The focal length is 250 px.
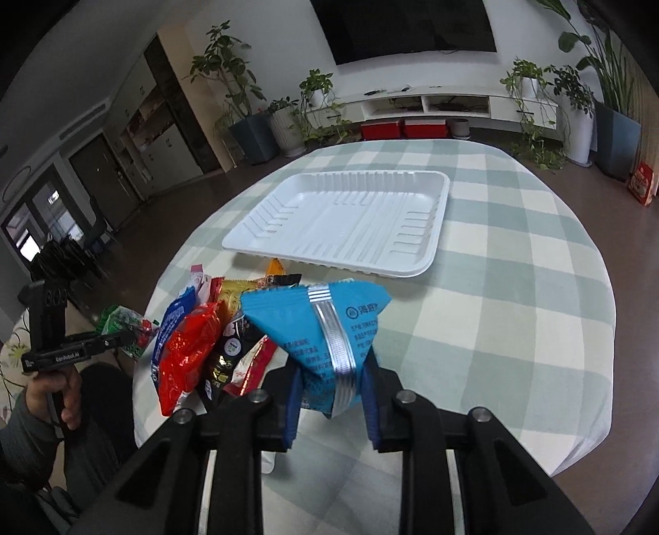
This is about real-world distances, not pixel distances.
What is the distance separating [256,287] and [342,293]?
16.3 centimetres

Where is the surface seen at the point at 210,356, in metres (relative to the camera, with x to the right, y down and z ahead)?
(-0.105, 0.062, 0.197)

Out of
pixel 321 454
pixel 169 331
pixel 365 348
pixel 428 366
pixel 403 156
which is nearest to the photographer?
pixel 365 348

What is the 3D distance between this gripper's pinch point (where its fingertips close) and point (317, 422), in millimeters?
80

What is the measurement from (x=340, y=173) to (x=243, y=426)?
386mm

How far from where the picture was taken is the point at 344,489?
13.1 cm

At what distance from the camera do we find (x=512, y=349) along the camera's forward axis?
157 millimetres

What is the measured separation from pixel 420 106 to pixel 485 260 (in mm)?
2067

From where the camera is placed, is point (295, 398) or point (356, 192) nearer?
point (295, 398)

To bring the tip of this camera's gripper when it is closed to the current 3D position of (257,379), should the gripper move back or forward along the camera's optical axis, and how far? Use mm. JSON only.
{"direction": "forward", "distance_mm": 45}

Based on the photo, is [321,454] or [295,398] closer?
[295,398]

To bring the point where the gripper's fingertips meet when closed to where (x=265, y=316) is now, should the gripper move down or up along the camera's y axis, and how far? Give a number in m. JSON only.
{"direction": "up", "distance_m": 0.024}

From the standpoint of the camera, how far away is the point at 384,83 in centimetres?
160.5

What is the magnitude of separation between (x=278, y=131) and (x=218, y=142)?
3.515 ft

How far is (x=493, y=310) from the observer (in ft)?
0.610

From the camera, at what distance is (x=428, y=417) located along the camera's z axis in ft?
0.218

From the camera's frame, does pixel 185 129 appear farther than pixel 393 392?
Yes

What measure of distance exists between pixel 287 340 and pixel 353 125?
2.244m

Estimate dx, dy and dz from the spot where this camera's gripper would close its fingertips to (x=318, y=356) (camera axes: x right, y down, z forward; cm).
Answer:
(-0.6, -0.8, -3.0)

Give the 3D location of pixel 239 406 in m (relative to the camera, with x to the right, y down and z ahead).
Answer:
(-0.030, 0.040, 0.072)

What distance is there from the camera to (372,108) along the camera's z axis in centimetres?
171.6

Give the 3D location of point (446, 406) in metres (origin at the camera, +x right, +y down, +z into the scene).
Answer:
(0.082, 0.086, 0.151)

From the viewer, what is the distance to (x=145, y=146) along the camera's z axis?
2.953m

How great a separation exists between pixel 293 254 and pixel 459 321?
0.577 ft

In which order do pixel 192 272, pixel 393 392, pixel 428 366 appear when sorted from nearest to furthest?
pixel 393 392
pixel 428 366
pixel 192 272

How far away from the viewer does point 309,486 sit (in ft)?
0.450

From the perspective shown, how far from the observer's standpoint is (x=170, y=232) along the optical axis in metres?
2.089
